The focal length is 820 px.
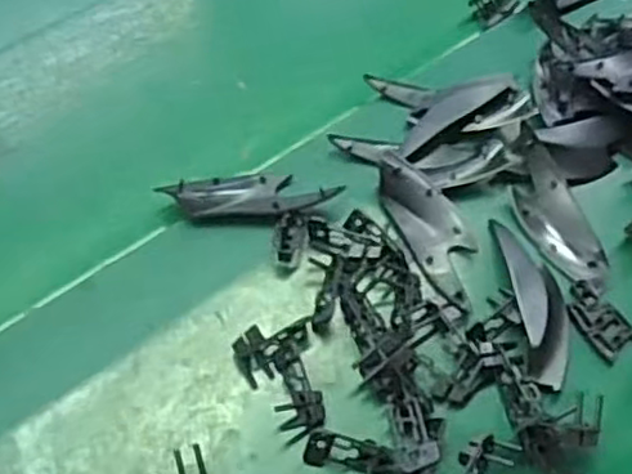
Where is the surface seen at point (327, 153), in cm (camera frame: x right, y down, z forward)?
(0.7, -4.9, 48.1)

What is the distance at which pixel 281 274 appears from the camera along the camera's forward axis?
0.455m

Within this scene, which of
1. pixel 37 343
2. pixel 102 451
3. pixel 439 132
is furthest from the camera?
pixel 439 132

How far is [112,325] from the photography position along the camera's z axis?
1.478 feet

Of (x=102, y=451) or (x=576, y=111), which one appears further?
(x=576, y=111)

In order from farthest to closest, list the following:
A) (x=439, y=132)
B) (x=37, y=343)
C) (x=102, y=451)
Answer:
(x=439, y=132), (x=37, y=343), (x=102, y=451)

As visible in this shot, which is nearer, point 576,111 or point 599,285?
point 599,285

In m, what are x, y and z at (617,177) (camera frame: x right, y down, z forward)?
(0.180, -0.036, 0.485)

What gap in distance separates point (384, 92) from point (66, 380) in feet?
0.818

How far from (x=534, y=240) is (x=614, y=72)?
0.402 ft

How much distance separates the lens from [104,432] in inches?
15.73

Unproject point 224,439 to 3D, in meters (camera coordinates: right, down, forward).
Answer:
(-0.045, 0.099, 0.403)

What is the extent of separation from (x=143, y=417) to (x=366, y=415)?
11.0cm

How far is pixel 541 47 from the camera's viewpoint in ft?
1.708

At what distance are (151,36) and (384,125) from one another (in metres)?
0.161

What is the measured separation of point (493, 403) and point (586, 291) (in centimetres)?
8.4

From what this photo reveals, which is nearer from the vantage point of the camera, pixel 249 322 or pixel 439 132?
pixel 249 322

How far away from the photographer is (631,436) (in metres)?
0.407

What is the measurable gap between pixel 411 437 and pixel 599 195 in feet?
0.612

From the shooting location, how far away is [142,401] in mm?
406

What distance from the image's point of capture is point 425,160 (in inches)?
19.05

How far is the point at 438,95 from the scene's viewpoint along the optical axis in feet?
1.643

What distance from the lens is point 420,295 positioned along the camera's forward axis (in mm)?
436
